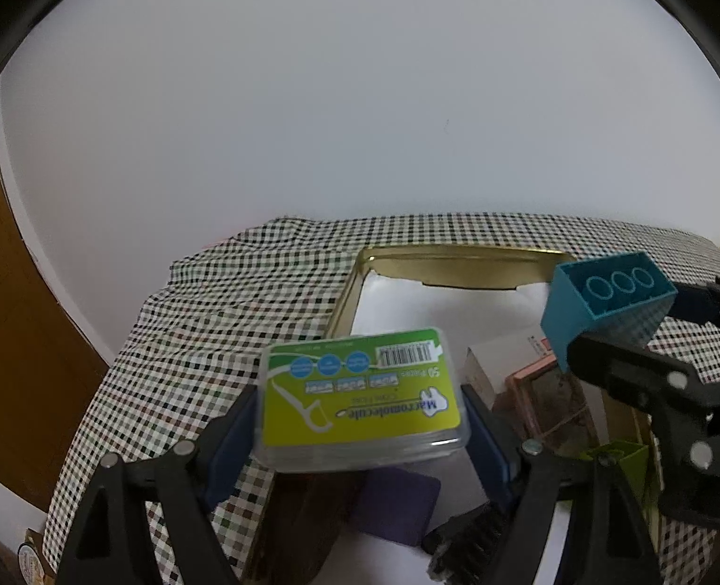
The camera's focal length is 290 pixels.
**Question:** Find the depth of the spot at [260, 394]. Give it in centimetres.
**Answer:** Approximately 10 centimetres.

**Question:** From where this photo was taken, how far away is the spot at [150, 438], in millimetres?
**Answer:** Looks like 198 millimetres.

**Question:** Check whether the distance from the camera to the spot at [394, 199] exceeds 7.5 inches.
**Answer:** Yep

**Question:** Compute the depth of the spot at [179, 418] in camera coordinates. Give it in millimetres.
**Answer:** The camera is 214 millimetres from the spot at [179, 418].

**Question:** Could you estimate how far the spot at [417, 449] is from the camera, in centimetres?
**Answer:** Roughly 9 centimetres.

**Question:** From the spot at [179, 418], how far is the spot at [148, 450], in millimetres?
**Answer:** About 51 millimetres apart.

